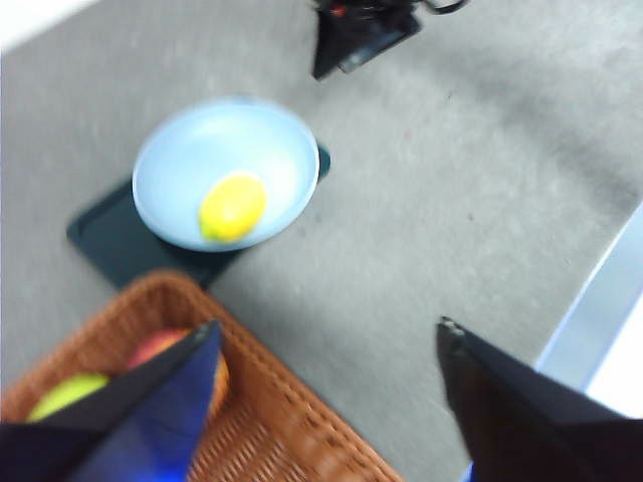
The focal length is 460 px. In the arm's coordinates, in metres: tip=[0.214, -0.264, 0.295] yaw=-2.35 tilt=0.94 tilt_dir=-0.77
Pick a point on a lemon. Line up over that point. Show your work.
Lemon: pixel (232, 207)
Spot straight below the gripper: (335, 459)
Gap right in the image ≈ -0.100 m
Gap up in the image ≈ 0.229 m
Image right, in the arm's axes = (cos(yaw), sin(yaw)) = (cos(-2.35), sin(-2.35)) = (-0.703, -0.711)
Image up, in the arm's axes = (-sin(yaw), cos(yaw)) = (0.711, -0.703)
Move = gap right · image right + gap up · image up = -0.100 · (-0.703, -0.711) + 0.229 · (0.711, -0.703) = (0.233, -0.090) m
Target = tip + move = (0.214, -0.264) + (0.233, -0.090) = (0.447, -0.354) m
Length of the move = √(0.233² + (-0.090)²) = 0.250 m
Already lined up (within 0.02 m)? 0.250 ≥ 0.02, so no
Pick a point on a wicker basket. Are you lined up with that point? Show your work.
Wicker basket: pixel (251, 412)
Spot straight below the gripper: (335, 459)
Gap right in the image ≈ -0.071 m
Gap up in the image ≈ 0.042 m
Image right, in the arm's axes = (cos(yaw), sin(yaw)) = (cos(-2.35), sin(-2.35)) = (-0.703, -0.711)
Image up, in the arm's axes = (-sin(yaw), cos(yaw)) = (0.711, -0.703)
Move = gap right · image right + gap up · image up = -0.071 · (-0.703, -0.711) + 0.042 · (0.711, -0.703) = (0.080, 0.021) m
Target = tip + move = (0.214, -0.264) + (0.080, 0.021) = (0.294, -0.243) m
Length of the move = √(0.080² + 0.021²) = 0.083 m
Lined up (within 0.02 m)? 0.083 ≥ 0.02, so no
